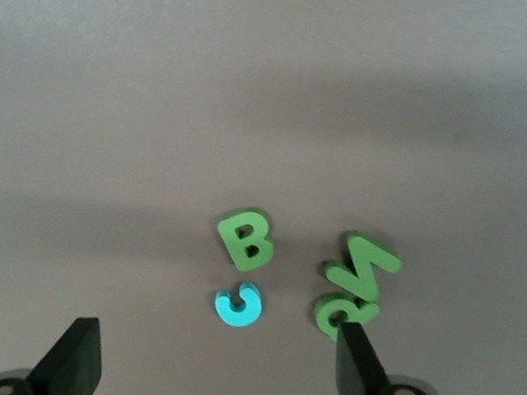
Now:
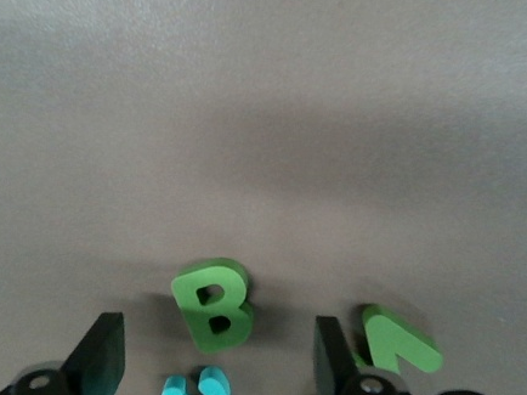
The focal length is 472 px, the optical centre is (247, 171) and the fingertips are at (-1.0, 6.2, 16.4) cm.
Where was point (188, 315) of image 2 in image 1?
[230, 246]
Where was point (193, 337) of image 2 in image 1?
[234, 260]
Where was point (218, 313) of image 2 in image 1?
[250, 243]
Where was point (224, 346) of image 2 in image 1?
[255, 265]
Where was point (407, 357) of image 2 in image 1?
[377, 263]
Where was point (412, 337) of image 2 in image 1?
[380, 250]
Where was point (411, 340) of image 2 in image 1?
[379, 252]
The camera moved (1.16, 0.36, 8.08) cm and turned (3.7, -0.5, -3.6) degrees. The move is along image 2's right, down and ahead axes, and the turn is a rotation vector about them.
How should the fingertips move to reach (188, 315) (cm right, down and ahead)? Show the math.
Same point in image 1: (230, 246)
Lens distortion: small
Corrected for the turn = (230, 246) rotated by (-3.7, 0.5, 3.6) degrees = (228, 276)
Disparity in x = 228 - 188 = 40 px
Pixels from centre = 228 - 247 = -19 px
Depth = (focal length × move right - pixels from centre × move ahead) / disparity = (472 × 1.16 - (-19) × 8.08) / 40 = (547.52 - (-153.52)) / 40 = 701.04 / 40 = 17.5 cm
Right of the camera = (x - centre x) × depth / focal length = (188 - 247) × 17.5 / 472 = -2.2 cm
Down from the camera = (y - centre y) × depth / focal length = (315 - 171) × 17.5 / 472 = 5.3 cm
From the fingertips = (right, down, depth) - fingertips = (-2.2, 5.3, 17.5) - (-1.0, 6.2, 16.4) = (-1.2, -0.9, 1.1) cm
Would closing now pinch that exact spot? maybe
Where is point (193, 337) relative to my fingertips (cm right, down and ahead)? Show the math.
Same point in image 1: (234, 260)
Lens distortion: small
Corrected for the turn = (234, 260) rotated by (-3.7, 0.5, 3.6) degrees = (231, 291)
Disparity in y = 291 - 337 = -46 px
Pixels from centre = 291 - 171 = 120 px
Depth = (focal length × move down - pixels from centre × move ahead) / disparity = (472 × 0.36 - 120 × 8.08) / (-46) = (169.92 - 969.6) / (-46) = -799.68 / (-46) = 17.4 cm
Right of the camera = (x - centre x) × depth / focal length = (193 - 247) × 17.4 / 472 = -2.0 cm
Down from the camera = (y - centre y) × depth / focal length = (337 - 171) × 17.4 / 472 = 6.1 cm
From the fingertips = (right, down, depth) - fingertips = (-2.0, 6.1, 17.4) - (-1.0, 6.2, 16.4) = (-1.0, -0.1, 1.0) cm
Would closing now pinch that exact spot? maybe
